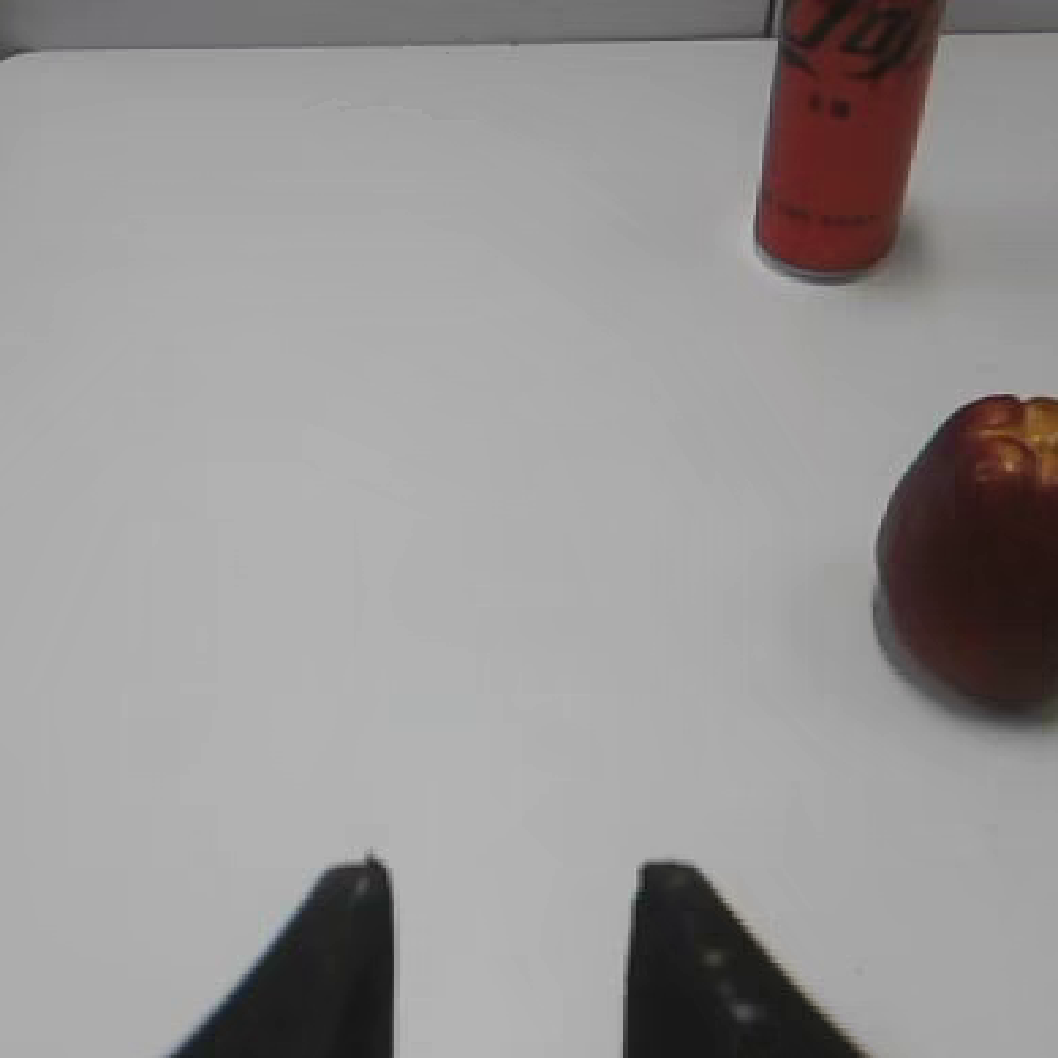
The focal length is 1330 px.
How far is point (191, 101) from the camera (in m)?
0.60
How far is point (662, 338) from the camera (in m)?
0.49
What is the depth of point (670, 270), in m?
0.52
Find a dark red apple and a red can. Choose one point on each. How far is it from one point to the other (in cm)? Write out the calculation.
Dark red apple: pixel (1007, 553), depth ≈ 34.3 cm
Red can: pixel (847, 134), depth ≈ 46.4 cm
Gap across the image ≈ 14.9 cm
Depth gap = 46.4 - 34.3 = 12.1 cm
Distance = √(gap across the image² + depth gap²) = √(14.9² + 12.1²) = 19.2 cm
